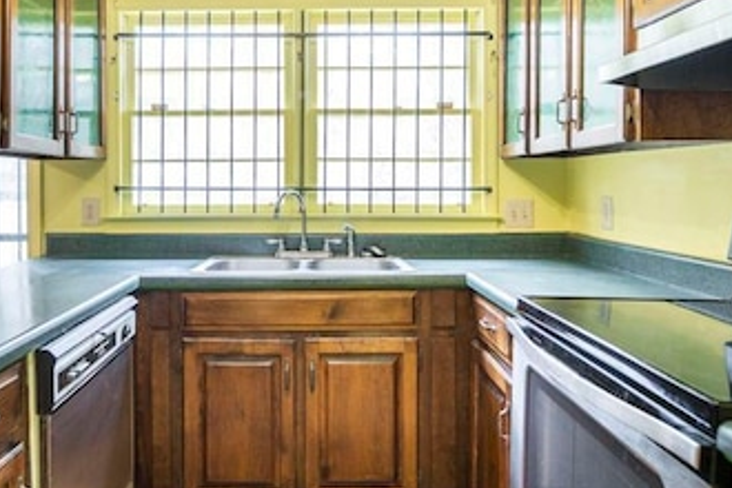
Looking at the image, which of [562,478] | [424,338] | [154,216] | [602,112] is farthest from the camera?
[154,216]

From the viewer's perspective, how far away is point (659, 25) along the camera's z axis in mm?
1359

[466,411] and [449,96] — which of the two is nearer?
[466,411]

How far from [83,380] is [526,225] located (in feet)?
6.23

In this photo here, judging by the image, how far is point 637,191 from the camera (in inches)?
89.7

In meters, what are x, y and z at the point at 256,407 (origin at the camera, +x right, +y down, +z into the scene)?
(-0.38, 0.54, 2.23)

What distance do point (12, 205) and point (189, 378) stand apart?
1.34 metres

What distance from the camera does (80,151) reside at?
2360 millimetres

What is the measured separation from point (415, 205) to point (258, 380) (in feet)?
3.44

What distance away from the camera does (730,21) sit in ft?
3.50

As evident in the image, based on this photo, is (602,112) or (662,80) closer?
(662,80)

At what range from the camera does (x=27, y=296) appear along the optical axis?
1.76 metres

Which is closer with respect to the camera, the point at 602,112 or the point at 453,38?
the point at 602,112

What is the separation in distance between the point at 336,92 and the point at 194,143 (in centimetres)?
66

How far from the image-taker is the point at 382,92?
2.76 m

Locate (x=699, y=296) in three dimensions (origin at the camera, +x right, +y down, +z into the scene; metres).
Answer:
(0.93, 0.13, 1.92)

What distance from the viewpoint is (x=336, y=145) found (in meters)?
2.77

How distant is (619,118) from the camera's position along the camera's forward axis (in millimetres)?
1666

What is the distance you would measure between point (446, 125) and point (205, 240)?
1.16 meters

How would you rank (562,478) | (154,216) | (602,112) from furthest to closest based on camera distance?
(154,216), (602,112), (562,478)

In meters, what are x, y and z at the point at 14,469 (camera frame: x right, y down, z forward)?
(-0.74, 0.47, 1.35)

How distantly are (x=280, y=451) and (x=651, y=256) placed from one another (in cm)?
139

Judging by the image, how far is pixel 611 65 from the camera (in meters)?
1.42
